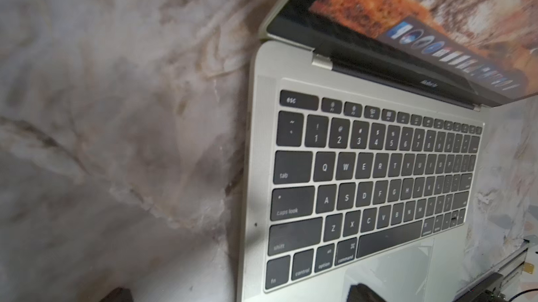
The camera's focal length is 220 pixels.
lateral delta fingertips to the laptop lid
The side offset from the fingertips to the laptop lid works out to 0.106 m to the right.
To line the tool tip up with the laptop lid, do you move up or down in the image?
To face the laptop lid head-on, the arm should shift in its camera frame up.
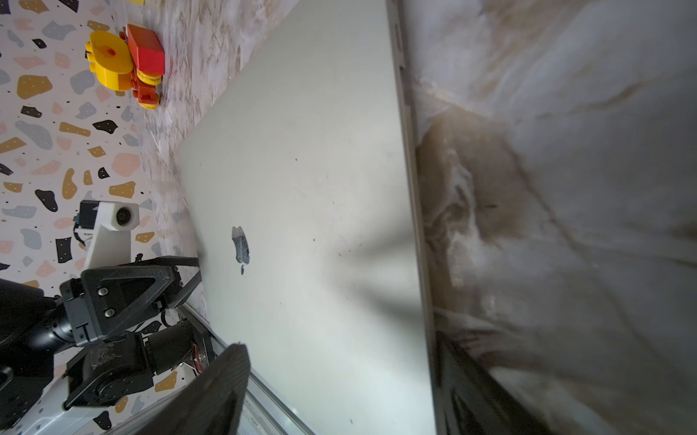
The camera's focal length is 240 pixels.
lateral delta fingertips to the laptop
The side offset from the fingertips to the laptop works out to 0.025 m to the left.
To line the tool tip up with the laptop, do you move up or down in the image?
To face the laptop head-on, the arm should shift in its camera frame up.
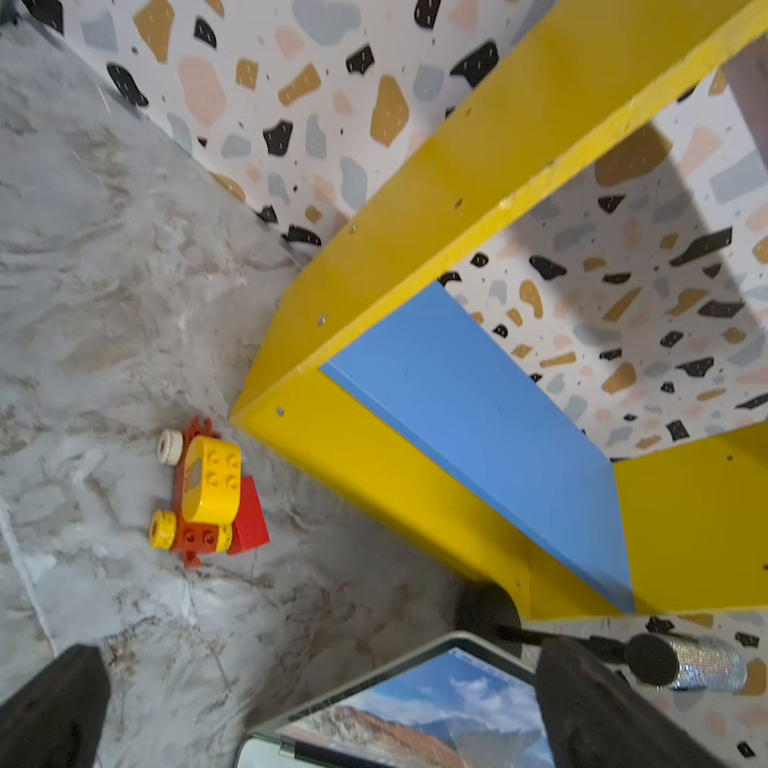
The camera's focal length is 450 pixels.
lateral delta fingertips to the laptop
The side offset from the fingertips to the laptop works out to 0.081 m to the right.
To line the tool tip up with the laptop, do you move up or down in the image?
To face the laptop head-on, the arm should shift in its camera frame down.
